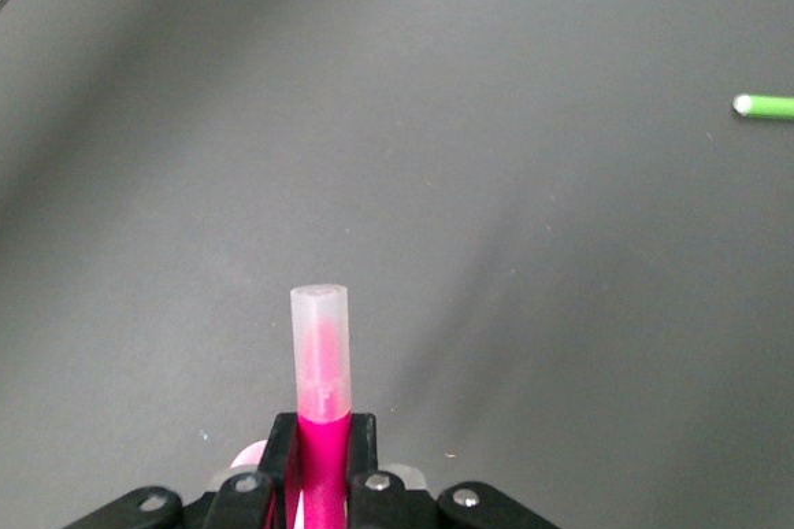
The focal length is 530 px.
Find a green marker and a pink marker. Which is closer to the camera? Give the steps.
Green marker: at (746, 104), depth ~ 47.6 cm
Pink marker: at (321, 330), depth ~ 14.2 cm
Depths: 14.2 < 47.6
Closer to the camera: pink marker
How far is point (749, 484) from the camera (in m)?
0.46
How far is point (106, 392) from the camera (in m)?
0.45
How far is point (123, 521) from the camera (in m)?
0.10
